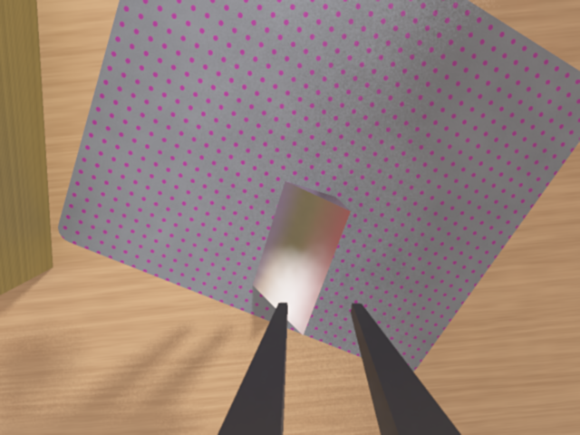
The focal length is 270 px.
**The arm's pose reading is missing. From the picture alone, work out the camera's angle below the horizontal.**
75°

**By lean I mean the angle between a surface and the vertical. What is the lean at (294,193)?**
41°

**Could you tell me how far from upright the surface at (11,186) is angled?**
0°

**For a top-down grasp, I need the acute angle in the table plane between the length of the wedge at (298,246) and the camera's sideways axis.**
72°

